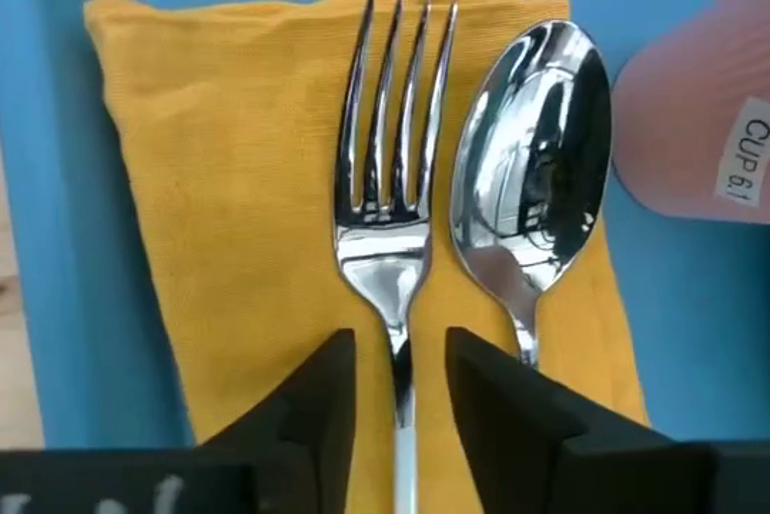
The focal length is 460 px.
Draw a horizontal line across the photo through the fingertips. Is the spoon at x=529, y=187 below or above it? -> In the photo, the spoon at x=529, y=187 is above the fingertips.
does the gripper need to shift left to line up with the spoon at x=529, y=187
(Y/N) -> N
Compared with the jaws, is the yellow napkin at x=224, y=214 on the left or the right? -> Left, judging by the image.
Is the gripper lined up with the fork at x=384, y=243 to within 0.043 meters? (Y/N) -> Y
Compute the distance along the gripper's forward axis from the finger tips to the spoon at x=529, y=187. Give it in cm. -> Approx. 2.0 centimeters.
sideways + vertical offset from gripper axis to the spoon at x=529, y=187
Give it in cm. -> You'd move 3.4 centimeters to the right and 3.3 centimeters up.
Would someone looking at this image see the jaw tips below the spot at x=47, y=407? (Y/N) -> N.
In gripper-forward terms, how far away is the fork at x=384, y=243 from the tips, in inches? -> I'd say 0.3 inches.
